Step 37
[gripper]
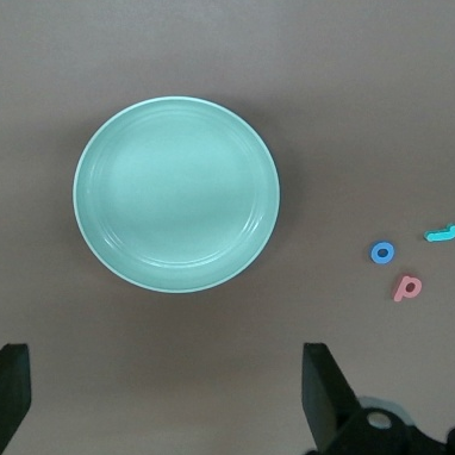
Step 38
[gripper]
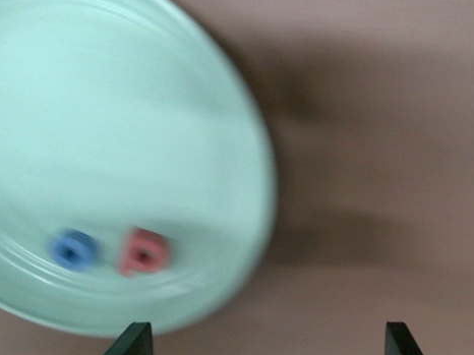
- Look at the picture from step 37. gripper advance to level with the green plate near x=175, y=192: 30 centimeters
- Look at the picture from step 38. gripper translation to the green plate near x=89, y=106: 9 centimeters left; 10 centimeters up; 4 centimeters forward
